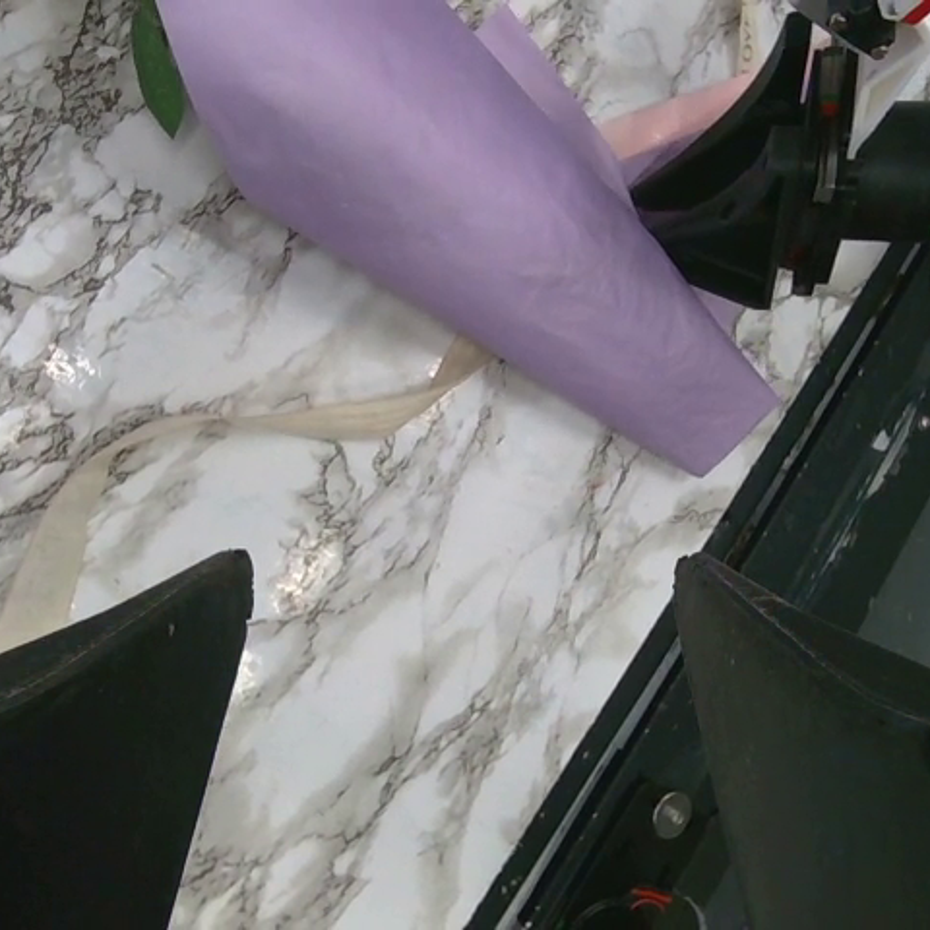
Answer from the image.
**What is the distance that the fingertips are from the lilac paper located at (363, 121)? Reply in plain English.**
Estimated at 0.192 metres.

